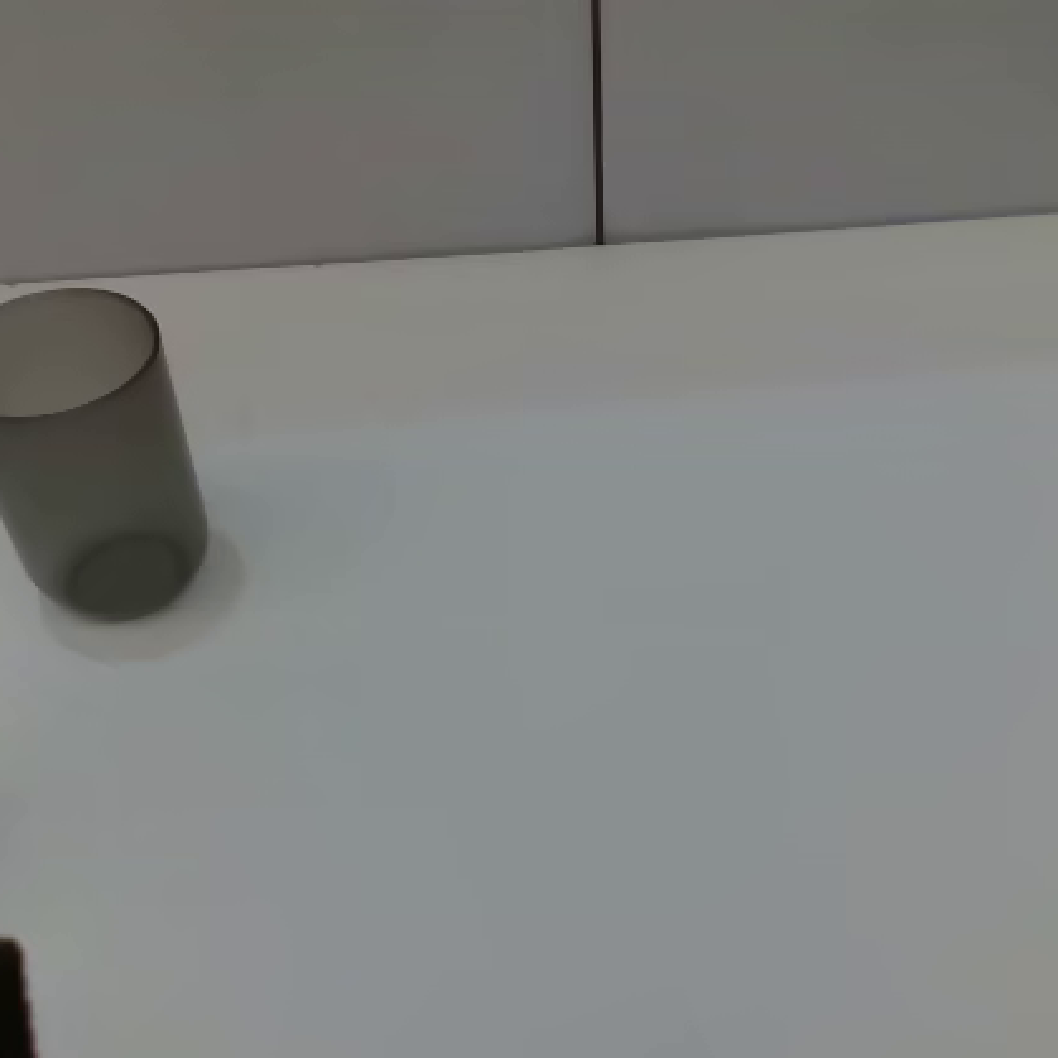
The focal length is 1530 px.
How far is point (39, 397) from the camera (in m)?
0.501
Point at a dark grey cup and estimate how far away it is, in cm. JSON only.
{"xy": [54, 380], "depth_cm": 50.1}
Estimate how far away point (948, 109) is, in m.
0.623
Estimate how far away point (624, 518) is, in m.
0.538
